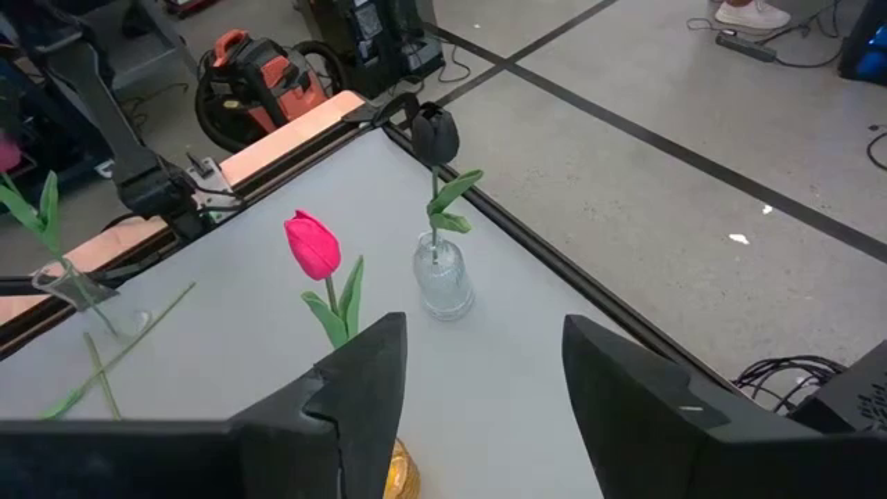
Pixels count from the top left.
Operator: To keep a tool well away from the narrower leaf at [453, 189], on which side of the red tulip at [312, 241] should it wait, right or left in the image? Return JSON.
Robot: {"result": "left"}
Operator: Suppose the narrower leaf at [453, 189] was accidentally set down in the red tulip at [312, 241]'s spot. To return it, should it go left or right in this view? Return JSON.
Robot: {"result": "right"}
Operator: Measuring the long leaf at [334, 326]'s sideways offset from the gripper along the camera's left-to-right axis, is it negative or positive? Return JSON.
Robot: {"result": "negative"}
Operator: For a loop over y counting up from 0 in top-left-origin pixel coordinates, which is reached first, the red tulip at [312, 241] or the long leaf at [334, 326]? Return JSON.
Robot: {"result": "the red tulip"}
